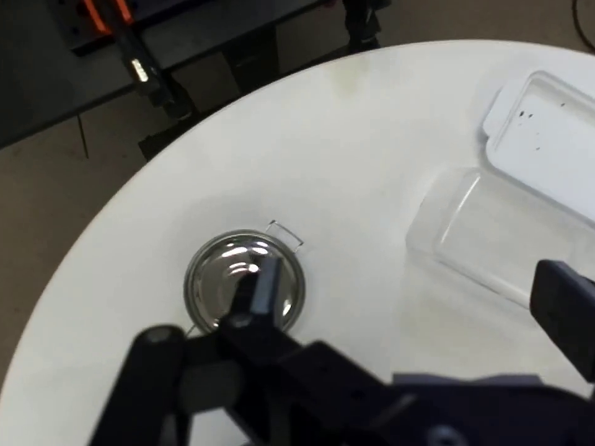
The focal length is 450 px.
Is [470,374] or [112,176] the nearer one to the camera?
[470,374]

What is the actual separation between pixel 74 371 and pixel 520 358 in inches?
16.14

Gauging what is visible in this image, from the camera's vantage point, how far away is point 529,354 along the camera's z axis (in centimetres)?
41.1

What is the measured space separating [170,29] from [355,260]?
255 mm

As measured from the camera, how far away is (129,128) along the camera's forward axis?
1237mm

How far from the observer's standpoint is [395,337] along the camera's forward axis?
41.6 centimetres

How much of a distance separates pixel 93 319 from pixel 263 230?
0.174m

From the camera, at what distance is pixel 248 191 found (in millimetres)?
414

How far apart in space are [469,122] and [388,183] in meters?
0.092

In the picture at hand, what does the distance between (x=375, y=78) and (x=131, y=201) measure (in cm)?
24.6

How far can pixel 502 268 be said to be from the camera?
16.04 inches

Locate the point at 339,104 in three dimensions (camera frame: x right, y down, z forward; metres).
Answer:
(0.038, -0.107, 0.409)

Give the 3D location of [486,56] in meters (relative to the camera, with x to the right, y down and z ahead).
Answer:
(0.171, -0.152, 0.405)

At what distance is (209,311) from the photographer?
0.366 meters

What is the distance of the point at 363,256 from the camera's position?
1.361 feet

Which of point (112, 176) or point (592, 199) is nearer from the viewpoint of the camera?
point (592, 199)

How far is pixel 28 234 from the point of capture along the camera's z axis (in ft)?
4.106

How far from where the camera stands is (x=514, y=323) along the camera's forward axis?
1.350ft

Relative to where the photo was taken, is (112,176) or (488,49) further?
(112,176)

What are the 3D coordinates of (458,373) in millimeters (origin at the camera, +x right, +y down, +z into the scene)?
(150, 141, 415)

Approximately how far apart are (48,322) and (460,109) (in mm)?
422
